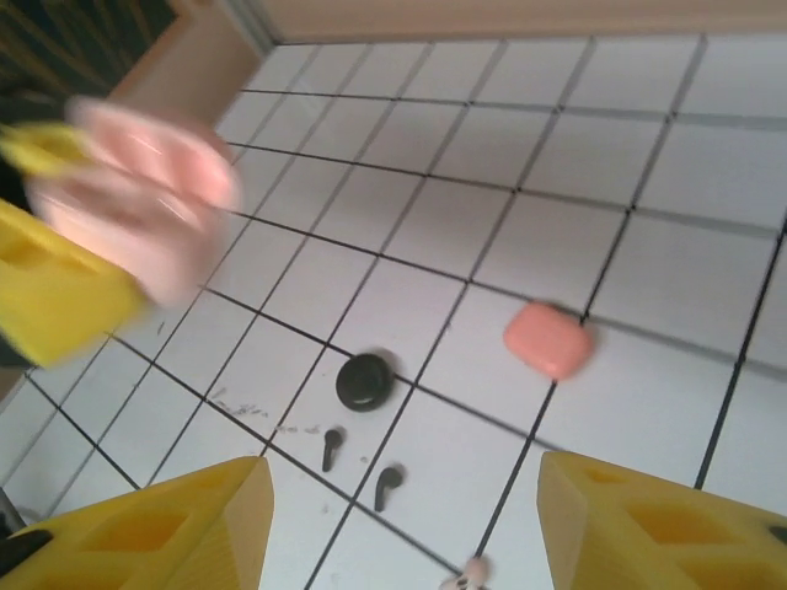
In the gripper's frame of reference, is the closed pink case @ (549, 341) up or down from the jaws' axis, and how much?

down 10.7 cm

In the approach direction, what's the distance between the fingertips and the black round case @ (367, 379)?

25.4 cm

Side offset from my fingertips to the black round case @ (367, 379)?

left 2.4 cm

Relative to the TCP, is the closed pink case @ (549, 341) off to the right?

yes

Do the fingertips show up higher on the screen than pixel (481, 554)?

yes

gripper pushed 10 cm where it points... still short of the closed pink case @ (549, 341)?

yes

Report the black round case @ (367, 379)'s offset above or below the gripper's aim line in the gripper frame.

down 15.9 cm

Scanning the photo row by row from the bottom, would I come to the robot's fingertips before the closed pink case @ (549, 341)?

yes

